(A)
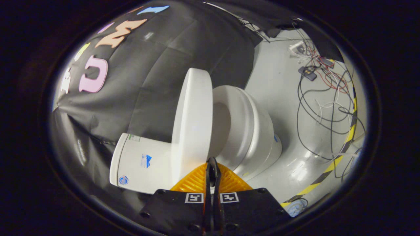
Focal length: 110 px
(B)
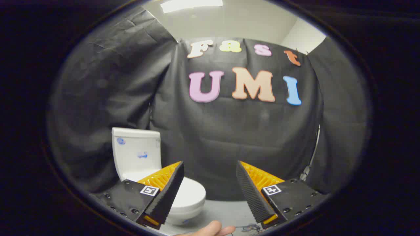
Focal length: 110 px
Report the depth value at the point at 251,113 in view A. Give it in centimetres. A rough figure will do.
Approximately 19cm

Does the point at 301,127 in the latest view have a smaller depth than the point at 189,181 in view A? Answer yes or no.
No

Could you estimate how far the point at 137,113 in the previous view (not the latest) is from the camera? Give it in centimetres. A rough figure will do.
Approximately 57cm

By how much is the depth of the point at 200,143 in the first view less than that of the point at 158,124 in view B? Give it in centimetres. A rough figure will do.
73cm

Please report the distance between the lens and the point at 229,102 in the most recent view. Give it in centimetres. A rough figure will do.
Approximately 76cm

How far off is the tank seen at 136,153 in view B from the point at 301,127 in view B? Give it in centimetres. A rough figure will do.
Approximately 116cm

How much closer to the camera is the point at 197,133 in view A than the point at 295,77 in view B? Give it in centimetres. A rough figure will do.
52cm

